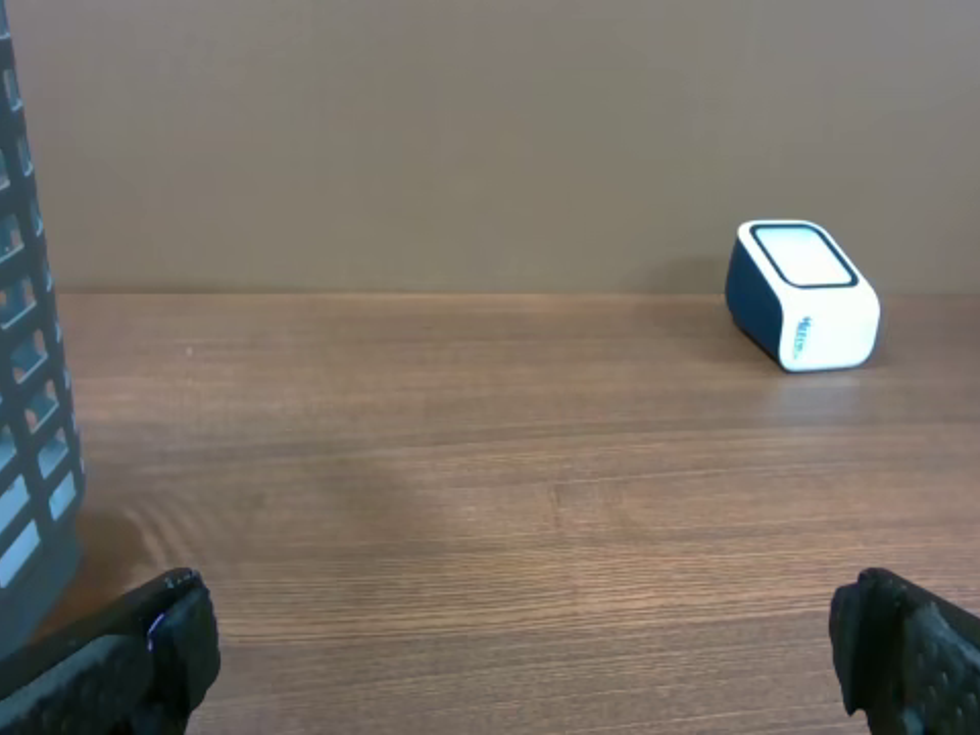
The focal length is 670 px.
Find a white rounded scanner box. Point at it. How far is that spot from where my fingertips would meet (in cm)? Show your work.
Where the fingertips would meet: at (527, 604), depth ≈ 9.5 cm
White rounded scanner box: at (803, 299), depth ≈ 50.6 cm
Forward = object depth - fingertip depth = 50.6 - 9.5 = 41.1 cm
Right of the fingertips ≈ 20.7 cm
Down from the fingertips ≈ -8.8 cm
Straight-line distance = √(forward² + right² + down²) = √(41.1² + 20.7² + (-8.8)²) = 46.9 cm
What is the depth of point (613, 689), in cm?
27.7
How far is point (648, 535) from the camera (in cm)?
35.8
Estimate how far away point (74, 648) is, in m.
0.069
